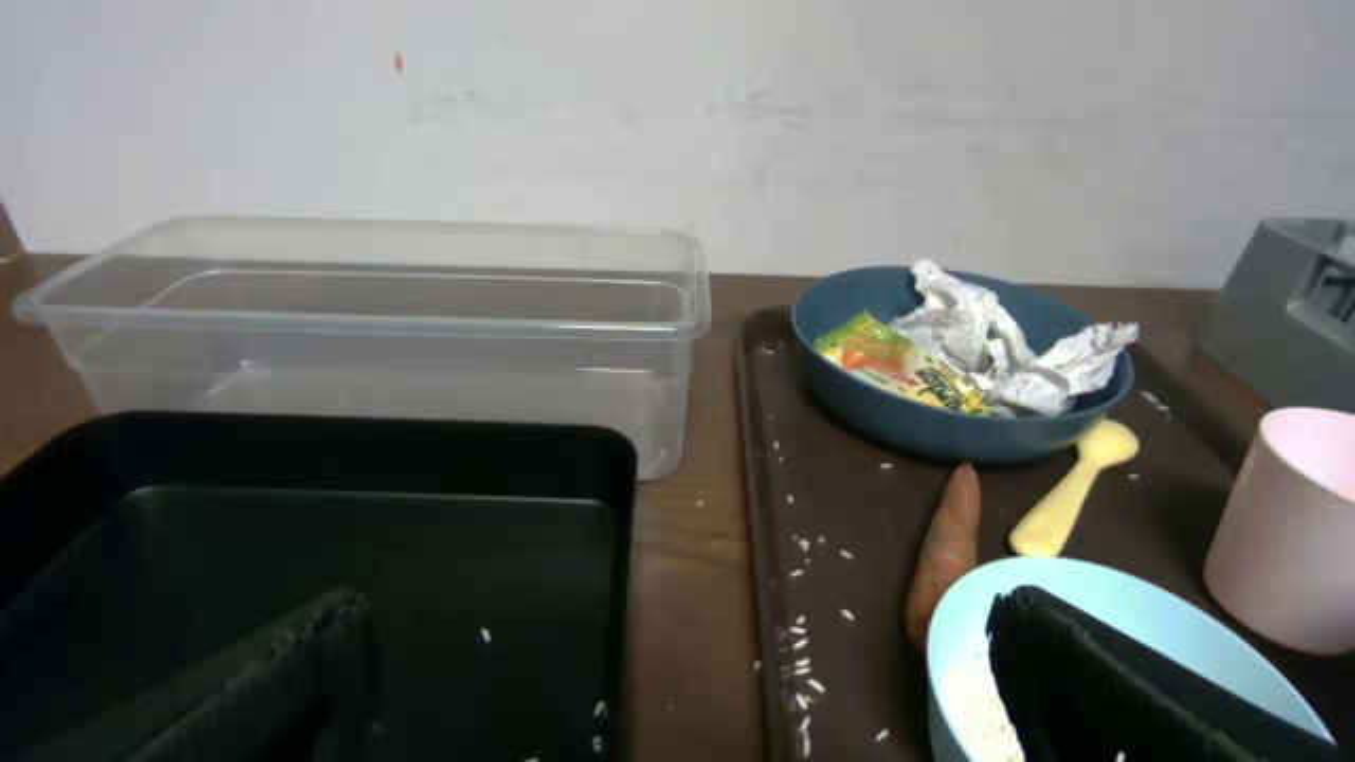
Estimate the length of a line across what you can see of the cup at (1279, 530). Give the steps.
Physical span ≈ 9.8 cm
Edge pixels: (1279, 409), (1279, 642)
Apparent span = 642 - 409 = 233 px
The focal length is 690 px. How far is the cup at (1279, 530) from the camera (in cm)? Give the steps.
Depth = focal length × physical span / apparent span = 690 × 9.8 / 233 = 29.0 cm
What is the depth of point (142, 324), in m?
0.301
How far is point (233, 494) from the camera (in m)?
0.345
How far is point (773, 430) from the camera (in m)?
0.412
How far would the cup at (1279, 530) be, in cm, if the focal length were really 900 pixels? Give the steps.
Depth = focal length × physical span / apparent span = 900 × 9.8 / 233 = 37.9 cm
